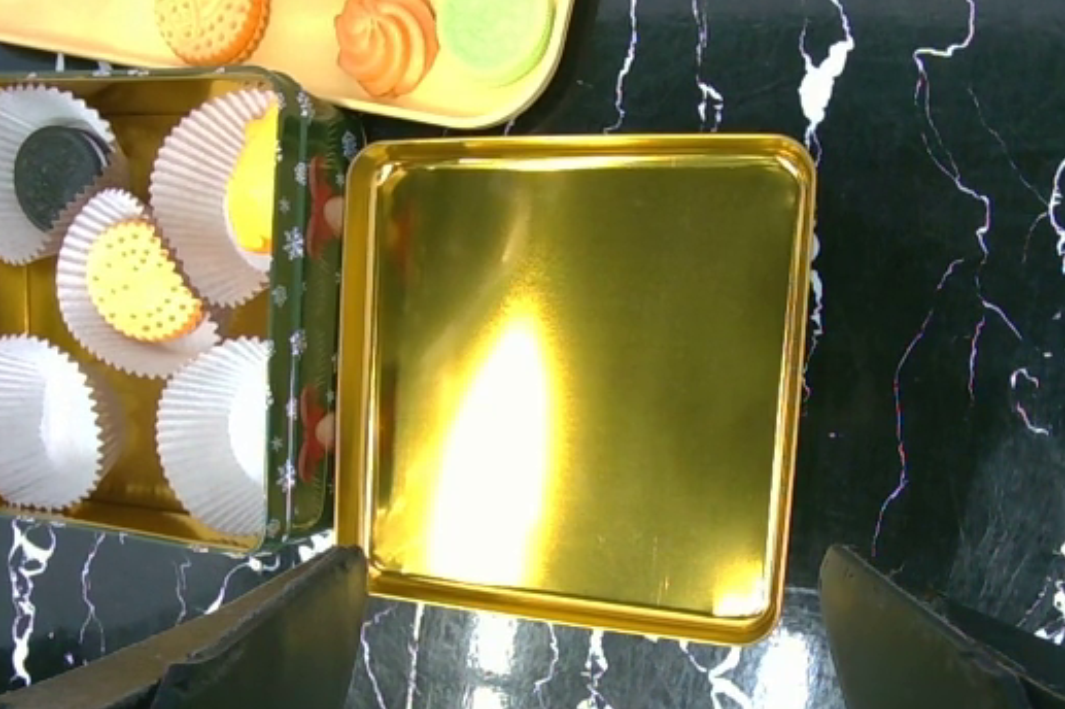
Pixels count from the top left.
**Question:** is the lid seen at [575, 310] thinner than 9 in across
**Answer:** yep

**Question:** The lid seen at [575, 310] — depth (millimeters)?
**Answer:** about 301 mm

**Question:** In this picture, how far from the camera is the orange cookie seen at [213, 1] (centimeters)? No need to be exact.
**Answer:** about 31 cm

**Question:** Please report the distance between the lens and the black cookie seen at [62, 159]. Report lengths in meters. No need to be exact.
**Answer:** about 0.33 m

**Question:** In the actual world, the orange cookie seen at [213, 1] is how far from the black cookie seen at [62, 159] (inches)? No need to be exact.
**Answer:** about 4 in

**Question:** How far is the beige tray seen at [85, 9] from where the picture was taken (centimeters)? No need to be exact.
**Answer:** about 34 cm

